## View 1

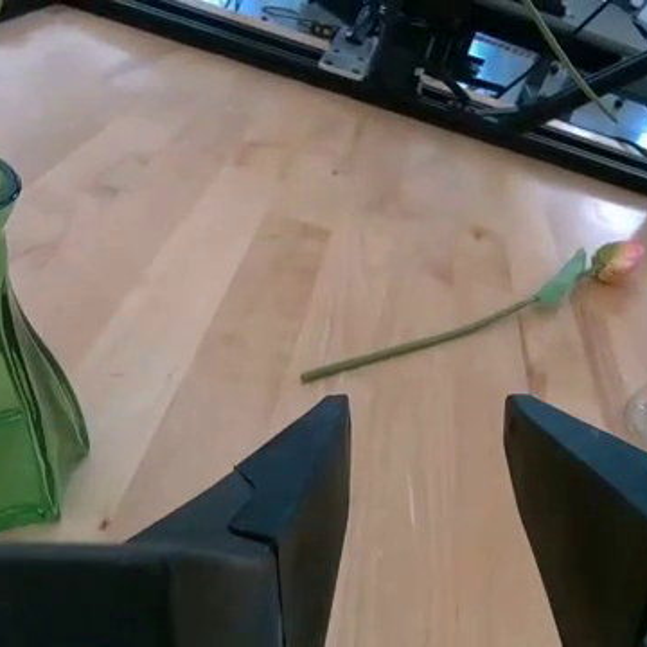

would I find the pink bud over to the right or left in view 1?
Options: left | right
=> right
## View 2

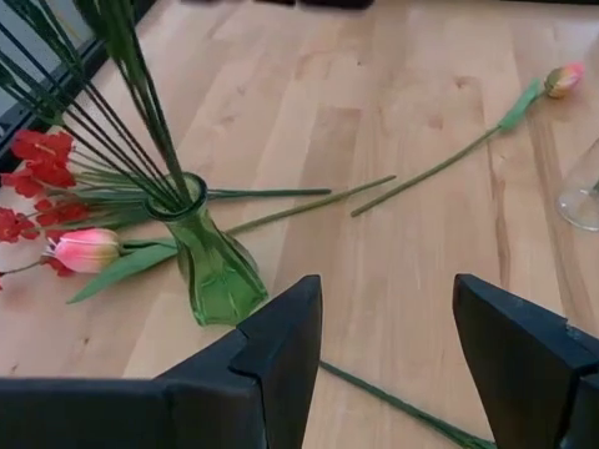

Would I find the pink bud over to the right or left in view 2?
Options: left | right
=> left
